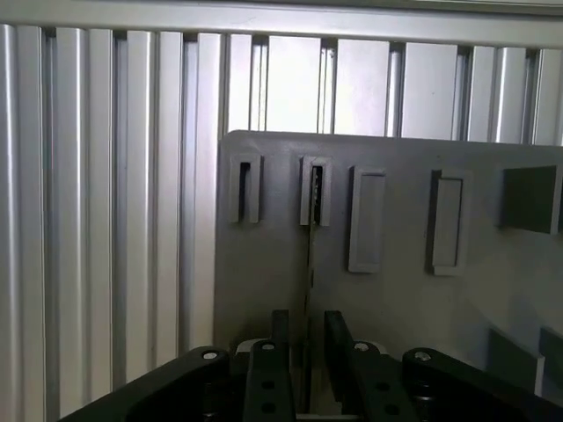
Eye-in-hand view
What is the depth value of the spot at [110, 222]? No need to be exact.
20 centimeters

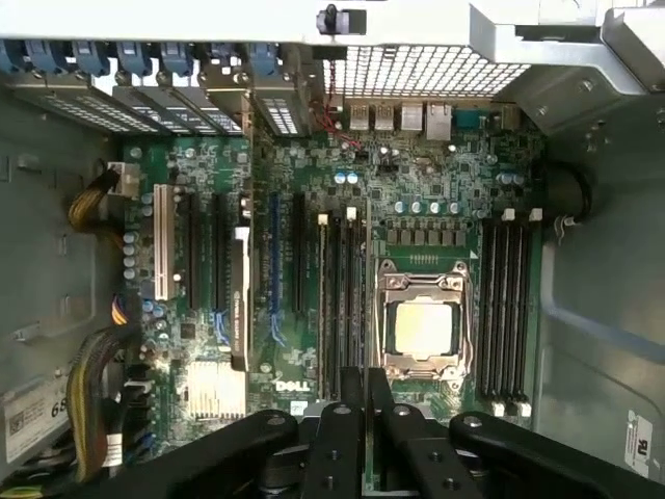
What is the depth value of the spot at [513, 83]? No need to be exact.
24 centimeters

